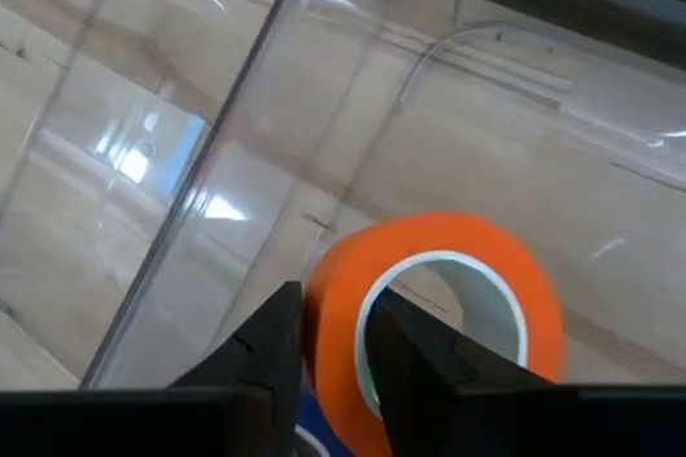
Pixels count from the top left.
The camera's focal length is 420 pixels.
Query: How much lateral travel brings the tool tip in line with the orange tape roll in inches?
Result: right by 1.0 inches
